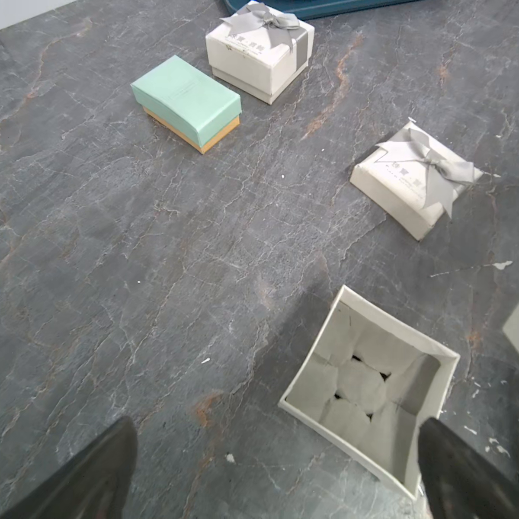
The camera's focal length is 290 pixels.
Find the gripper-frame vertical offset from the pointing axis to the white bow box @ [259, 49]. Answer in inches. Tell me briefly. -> It's 5.1 inches up in the gripper's frame.
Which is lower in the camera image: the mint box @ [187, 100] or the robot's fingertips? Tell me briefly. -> In the camera image, the robot's fingertips appear lower than the mint box @ [187, 100].
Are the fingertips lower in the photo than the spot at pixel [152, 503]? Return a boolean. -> False.
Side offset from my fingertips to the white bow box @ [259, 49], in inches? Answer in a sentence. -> The left/right gap between the gripper fingers and the white bow box @ [259, 49] measures 0.7 inches left.
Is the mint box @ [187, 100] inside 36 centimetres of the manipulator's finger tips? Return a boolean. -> true
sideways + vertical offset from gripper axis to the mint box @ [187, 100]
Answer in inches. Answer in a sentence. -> It's 3.0 inches left and 3.5 inches up in the gripper's frame.
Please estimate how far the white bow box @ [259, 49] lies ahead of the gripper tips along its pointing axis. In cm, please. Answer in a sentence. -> In the pointing direction, the distance still to close between the jaws and the white bow box @ [259, 49] is 24.7 centimetres.
